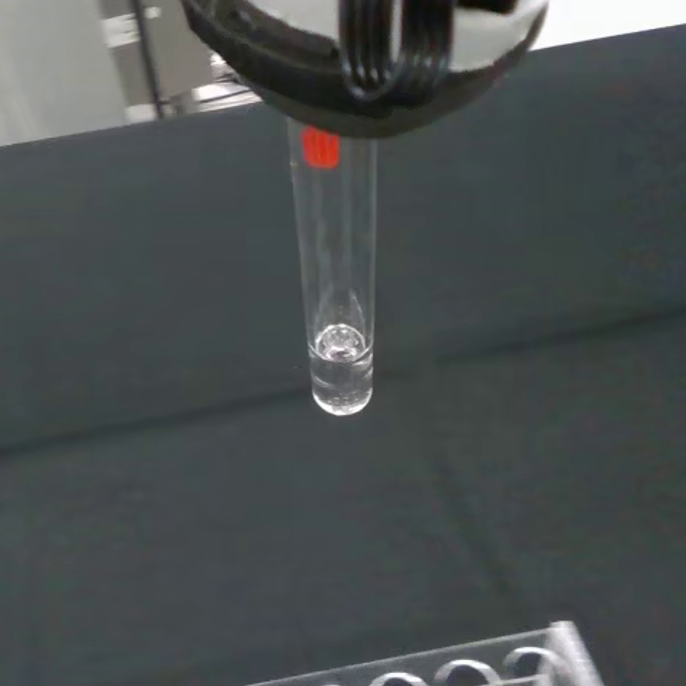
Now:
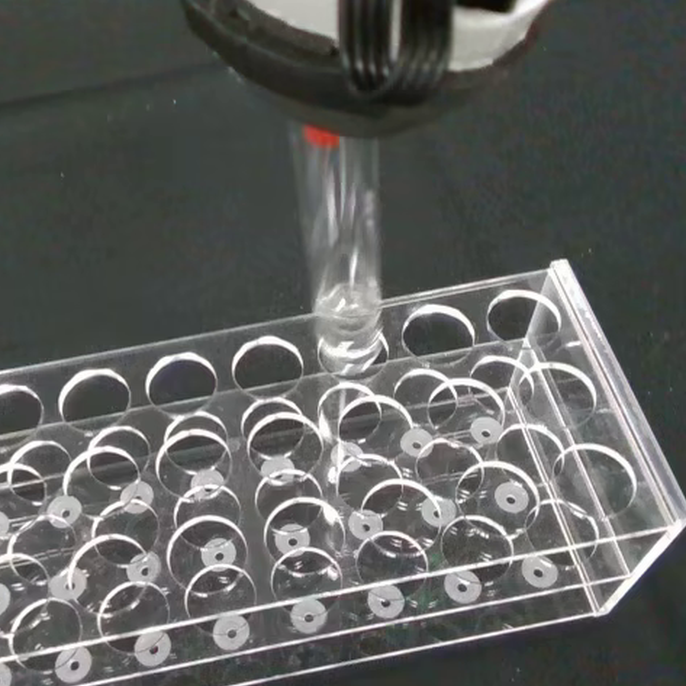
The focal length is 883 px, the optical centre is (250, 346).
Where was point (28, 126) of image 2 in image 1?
[110, 450]
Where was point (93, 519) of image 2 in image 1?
out of view
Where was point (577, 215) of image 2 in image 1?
[576, 542]
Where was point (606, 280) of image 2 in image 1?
[605, 605]
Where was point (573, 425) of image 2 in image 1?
out of view
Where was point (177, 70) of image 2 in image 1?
[233, 399]
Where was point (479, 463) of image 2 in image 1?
out of view
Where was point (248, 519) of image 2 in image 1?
out of view
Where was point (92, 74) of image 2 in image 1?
[163, 403]
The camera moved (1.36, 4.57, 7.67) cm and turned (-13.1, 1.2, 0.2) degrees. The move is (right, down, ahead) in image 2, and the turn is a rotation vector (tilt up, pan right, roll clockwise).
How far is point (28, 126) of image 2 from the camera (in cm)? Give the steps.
Same point in image 1: (110, 450)
Lens distortion: small
Corrected for the turn = (110, 450) rotated by (13.1, -1.2, -0.2) degrees = (91, 248)
Disparity in y = 248 - 126 = 122 px
Pixels from centre = 248 - 346 = -98 px
Depth = (focal length * move down - pixels from centre * move ahead) / disparity = (883 * 4.57 - (-98) * 7.67) / 122 = (4035.31 - (-751.66)) / 122 = 4786.97 / 122 = 39.2 cm
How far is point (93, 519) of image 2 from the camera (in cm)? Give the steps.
Same point in image 1: out of view, so can't triangulate
Estimated depth ~ 28.5 cm
